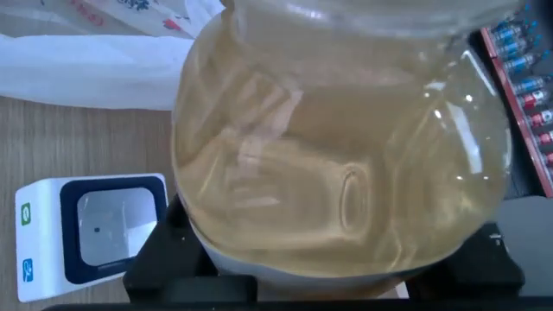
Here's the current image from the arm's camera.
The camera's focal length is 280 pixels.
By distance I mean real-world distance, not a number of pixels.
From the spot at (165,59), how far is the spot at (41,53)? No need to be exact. 122 mm.
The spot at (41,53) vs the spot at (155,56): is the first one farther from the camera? No.
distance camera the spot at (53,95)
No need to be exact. 278 mm.
